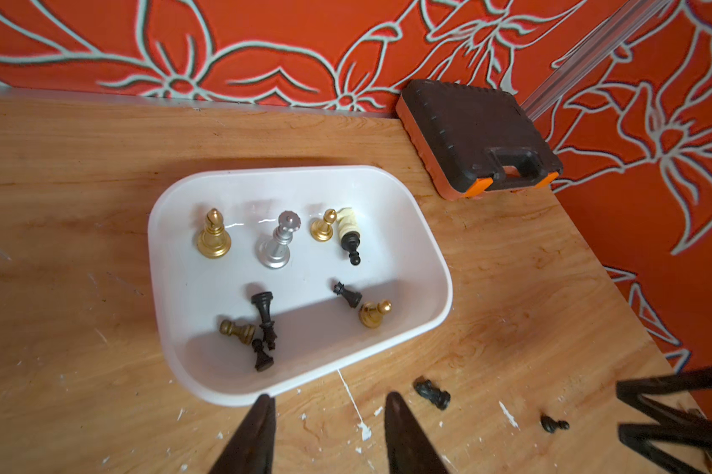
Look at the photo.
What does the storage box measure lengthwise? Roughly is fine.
About 249 millimetres, I think.

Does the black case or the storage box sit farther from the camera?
The black case, I'd say.

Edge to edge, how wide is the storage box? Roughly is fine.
Approximately 164 millimetres.

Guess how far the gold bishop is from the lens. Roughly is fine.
Estimated at 244 millimetres.

